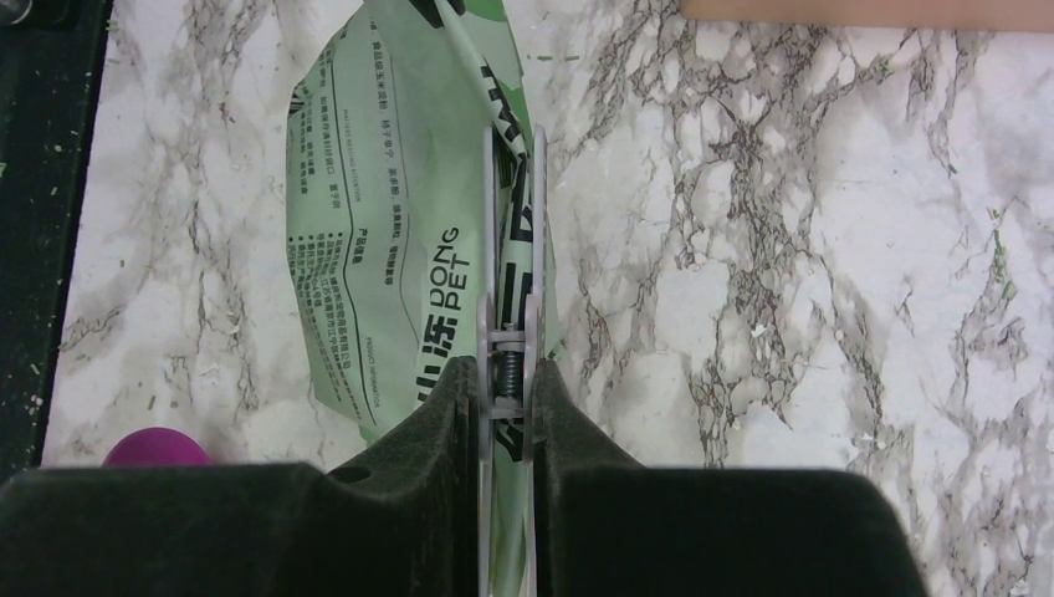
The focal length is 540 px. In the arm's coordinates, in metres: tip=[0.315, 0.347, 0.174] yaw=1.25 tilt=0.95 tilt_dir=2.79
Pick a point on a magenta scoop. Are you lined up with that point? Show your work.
Magenta scoop: at (155, 447)
Going straight down, the gripper lands at: (511, 370)
Gap right in the picture ≈ -0.176 m
Gap up in the picture ≈ -0.042 m
Picture right, in the arm's axes = (cos(yaw), sin(yaw)) = (cos(1.25), sin(1.25)) = (0.315, 0.949)
Picture up, in the arm's axes = (-sin(yaw), cos(yaw)) = (-0.949, 0.315)
Move = gap right × picture right + gap up × picture up = -0.176 × (0.315, 0.949) + (-0.042) × (-0.949, 0.315) = (-0.016, -0.180) m
Goal = tip + move = (0.315, 0.347) + (-0.016, -0.180) = (0.299, 0.167) m
Length of the move = √((-0.016)² + (-0.180)²) = 0.181 m
Lined up (within 0.02 m)? 0.181 ≥ 0.02, so no
